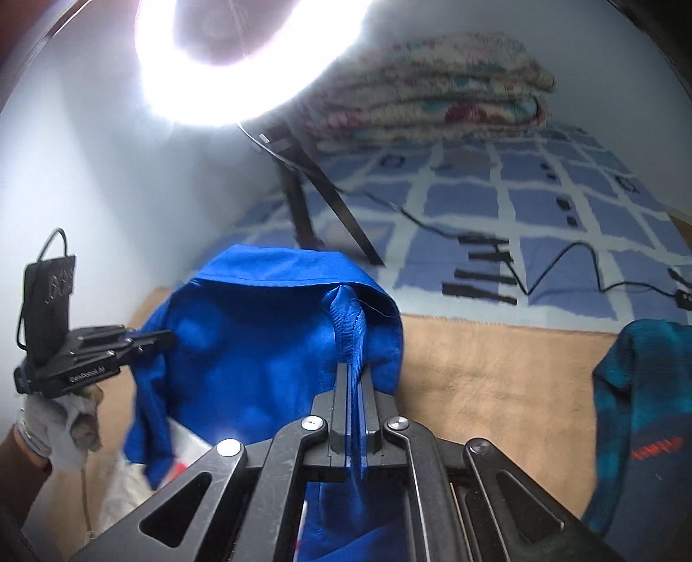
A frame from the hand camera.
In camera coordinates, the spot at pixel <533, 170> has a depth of 15 inches.
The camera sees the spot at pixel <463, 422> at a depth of 6 inches.
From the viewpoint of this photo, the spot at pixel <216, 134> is 20 inches away.
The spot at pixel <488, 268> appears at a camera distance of 11 inches.
